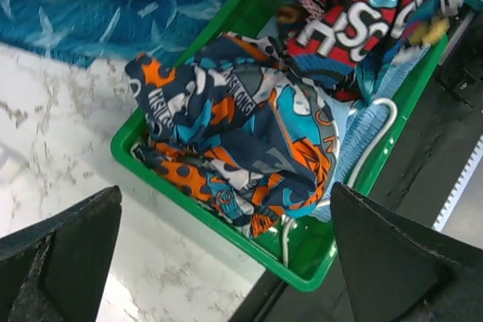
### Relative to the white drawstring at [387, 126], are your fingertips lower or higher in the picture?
Lower.

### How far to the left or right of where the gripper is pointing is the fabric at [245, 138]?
1.7 cm to the right.

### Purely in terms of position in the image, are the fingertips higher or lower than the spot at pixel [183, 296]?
Higher.

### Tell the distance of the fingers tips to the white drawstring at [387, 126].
About 32.9 cm.

